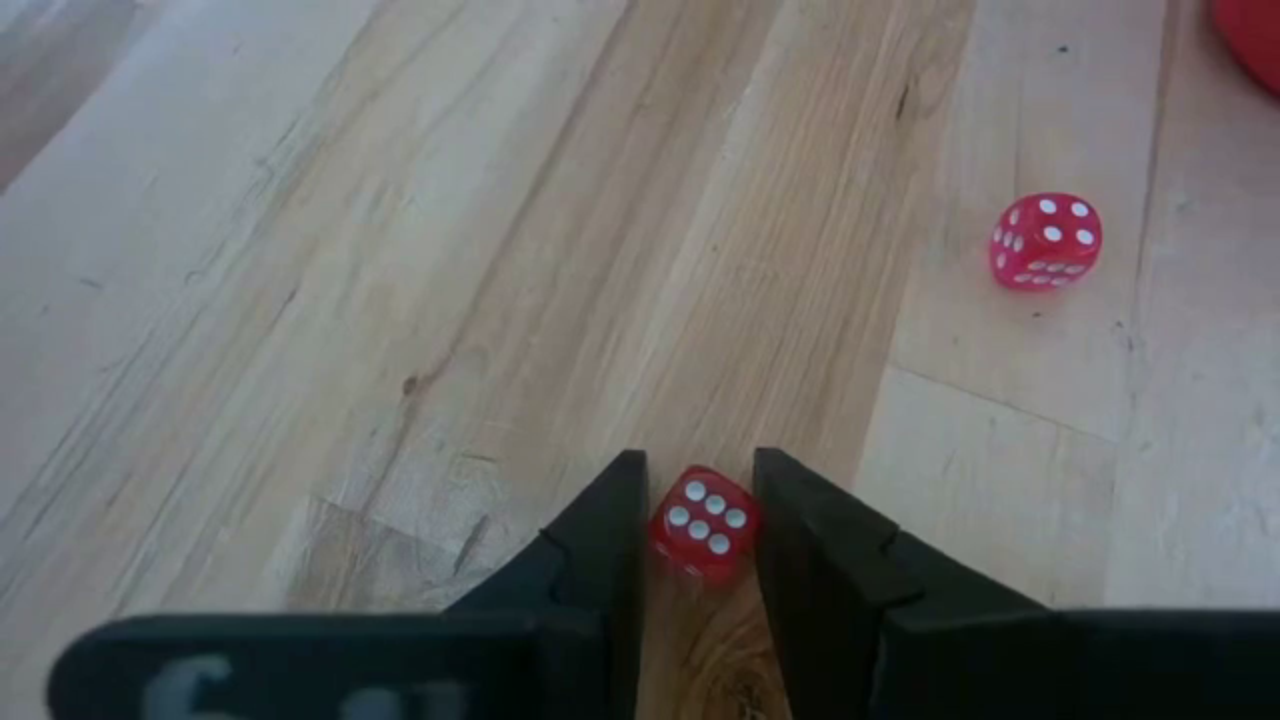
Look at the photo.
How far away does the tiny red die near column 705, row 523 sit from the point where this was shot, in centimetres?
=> Approximately 10.0 centimetres
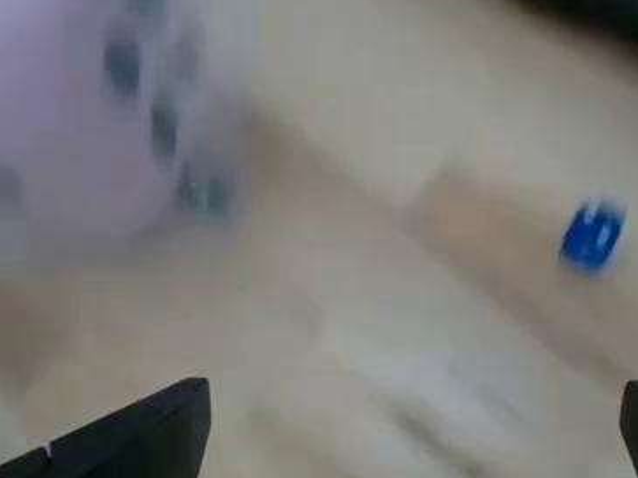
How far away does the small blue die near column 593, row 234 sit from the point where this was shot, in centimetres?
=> Approximately 16.4 centimetres
